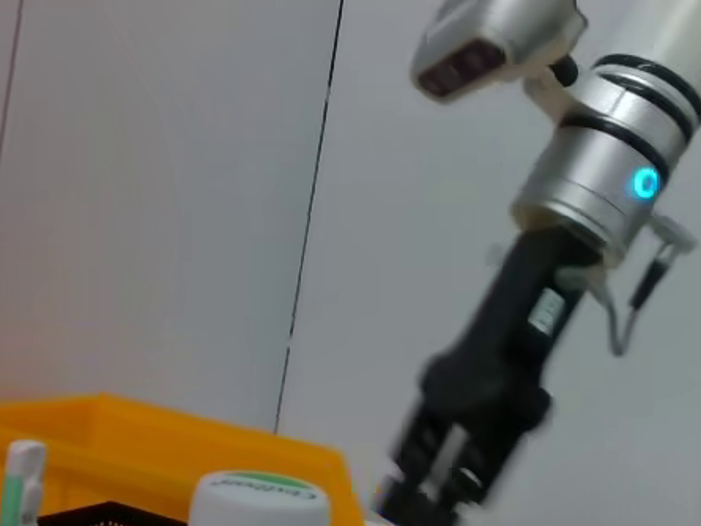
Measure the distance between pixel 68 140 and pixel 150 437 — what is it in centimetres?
19.7

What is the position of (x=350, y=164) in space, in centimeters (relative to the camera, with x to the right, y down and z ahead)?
(0.0, -9.5, 93.2)

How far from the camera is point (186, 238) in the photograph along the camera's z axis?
0.76 meters

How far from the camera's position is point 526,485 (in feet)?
2.77

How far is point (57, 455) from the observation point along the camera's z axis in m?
0.49

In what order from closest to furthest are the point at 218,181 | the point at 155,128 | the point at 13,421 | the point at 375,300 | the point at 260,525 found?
1. the point at 260,525
2. the point at 13,421
3. the point at 155,128
4. the point at 218,181
5. the point at 375,300

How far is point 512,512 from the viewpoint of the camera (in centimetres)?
84.7

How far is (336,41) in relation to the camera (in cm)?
94.7

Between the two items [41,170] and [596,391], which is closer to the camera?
[41,170]

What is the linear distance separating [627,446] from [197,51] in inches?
19.07

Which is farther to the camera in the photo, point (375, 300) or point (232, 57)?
point (375, 300)

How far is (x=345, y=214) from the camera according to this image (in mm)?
929

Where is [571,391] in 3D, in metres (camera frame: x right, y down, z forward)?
(0.195, 0.114, 0.839)

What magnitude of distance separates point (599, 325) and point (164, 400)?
1.235 feet

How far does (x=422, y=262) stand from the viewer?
0.90 m

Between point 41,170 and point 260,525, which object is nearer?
point 260,525

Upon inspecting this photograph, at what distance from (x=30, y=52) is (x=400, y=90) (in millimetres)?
406

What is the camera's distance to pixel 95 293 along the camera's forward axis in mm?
669

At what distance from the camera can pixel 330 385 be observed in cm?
91.6

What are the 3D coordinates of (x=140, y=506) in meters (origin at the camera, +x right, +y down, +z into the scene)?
(-0.101, 0.118, 0.467)

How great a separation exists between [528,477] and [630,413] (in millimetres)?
107

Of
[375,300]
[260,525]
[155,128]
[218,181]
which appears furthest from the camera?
[375,300]

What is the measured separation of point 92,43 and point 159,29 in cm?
7.4
